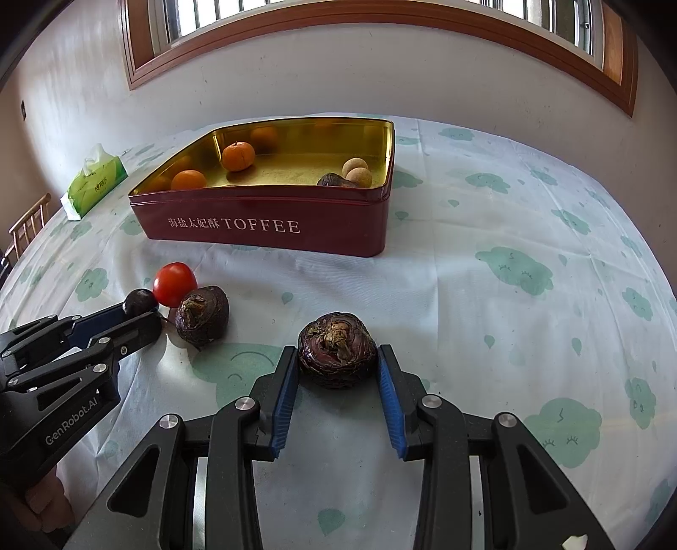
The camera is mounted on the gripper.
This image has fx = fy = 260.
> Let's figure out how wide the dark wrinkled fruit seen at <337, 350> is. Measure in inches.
~1.3 inches.
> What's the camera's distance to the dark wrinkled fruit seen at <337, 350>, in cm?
~10.8 centimeters.
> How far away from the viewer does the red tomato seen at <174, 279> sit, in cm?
~13.8 centimeters.
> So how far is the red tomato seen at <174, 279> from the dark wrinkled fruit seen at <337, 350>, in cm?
~10.8 centimeters.
